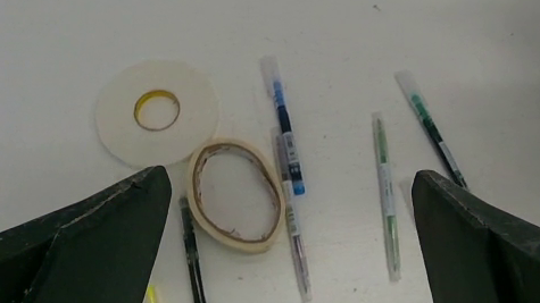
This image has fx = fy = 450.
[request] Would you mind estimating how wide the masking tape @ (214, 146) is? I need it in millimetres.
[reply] Looks like 79 millimetres.
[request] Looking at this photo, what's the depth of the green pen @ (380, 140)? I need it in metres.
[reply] I'd say 0.419 metres.
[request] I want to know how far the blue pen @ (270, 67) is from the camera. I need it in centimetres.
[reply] Its depth is about 44.3 centimetres.
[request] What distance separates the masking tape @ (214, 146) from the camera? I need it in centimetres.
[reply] Its depth is about 39.7 centimetres.
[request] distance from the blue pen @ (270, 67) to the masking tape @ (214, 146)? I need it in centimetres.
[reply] Just about 10.1 centimetres.
